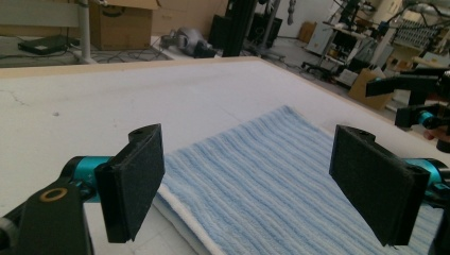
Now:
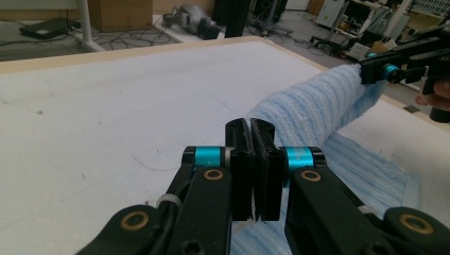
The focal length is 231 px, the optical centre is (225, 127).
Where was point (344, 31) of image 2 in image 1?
[333, 58]
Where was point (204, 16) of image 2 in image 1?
[201, 39]
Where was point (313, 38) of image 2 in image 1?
[304, 64]
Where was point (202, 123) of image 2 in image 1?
[213, 131]
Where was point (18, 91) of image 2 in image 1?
[34, 94]
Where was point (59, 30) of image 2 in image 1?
[58, 46]
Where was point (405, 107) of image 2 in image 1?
[399, 126]
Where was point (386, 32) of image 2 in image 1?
[373, 60]
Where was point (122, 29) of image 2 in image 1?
[120, 48]
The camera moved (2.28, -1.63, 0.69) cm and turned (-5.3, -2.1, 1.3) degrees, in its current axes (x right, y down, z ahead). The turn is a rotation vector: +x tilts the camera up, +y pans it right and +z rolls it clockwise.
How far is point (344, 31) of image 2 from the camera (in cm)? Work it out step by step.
In image 1: (333, 58)
Lens distortion: small
With the camera's turn undone = (333, 58) rotated by (5.3, 2.1, -1.3) degrees = (345, 30)
Parallax in x = 345 - 344 = 1 px, too small to triangulate
Depth ≈ 377.1 cm
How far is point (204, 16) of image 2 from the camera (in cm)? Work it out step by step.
In image 1: (201, 39)
Lens distortion: small
With the camera's turn undone = (201, 39) rotated by (5.3, 2.1, -1.3) degrees = (206, 14)
Parallax in x = 206 - 204 = 2 px, too small to triangulate
Depth ≈ 241.6 cm
